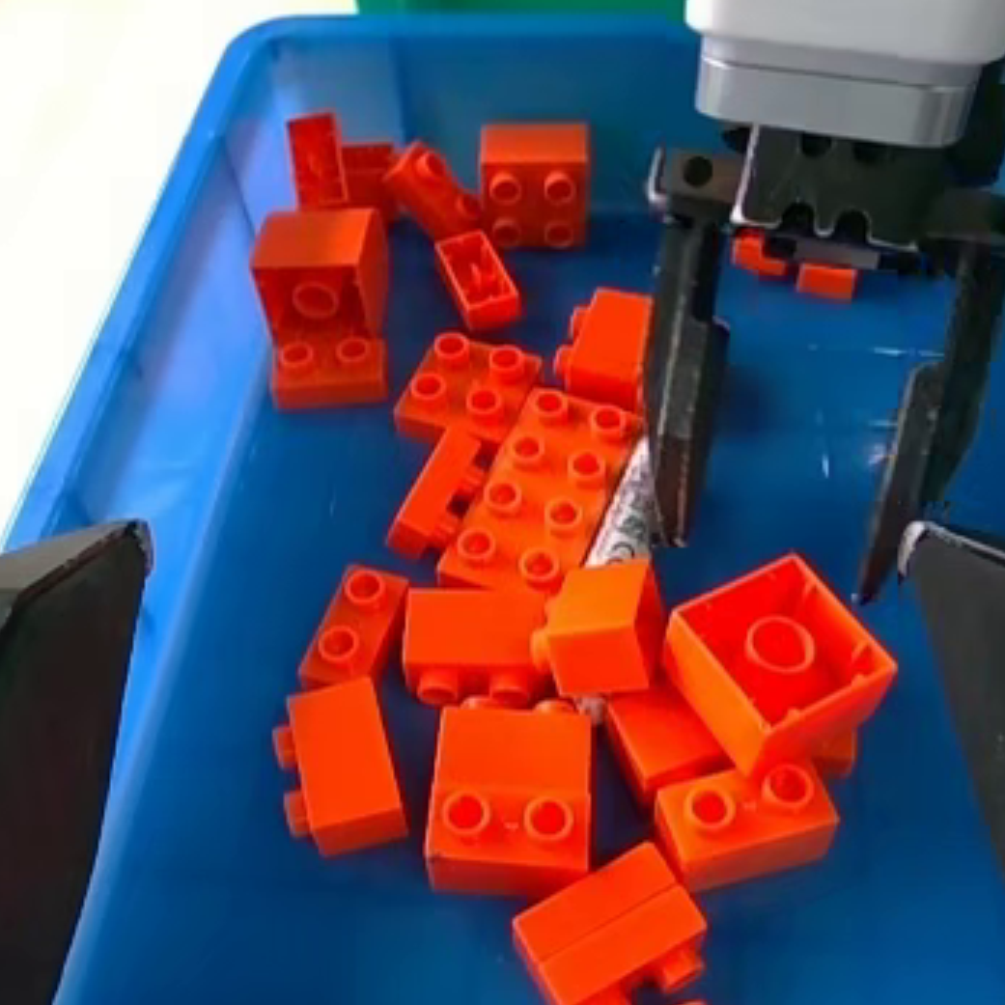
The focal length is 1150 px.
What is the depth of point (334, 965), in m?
0.21
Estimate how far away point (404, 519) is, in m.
0.26
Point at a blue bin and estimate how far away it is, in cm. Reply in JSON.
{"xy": [265, 991], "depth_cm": 20.7}
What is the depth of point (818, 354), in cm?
28.8
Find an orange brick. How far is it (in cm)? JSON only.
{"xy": [360, 629], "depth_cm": 24.1}
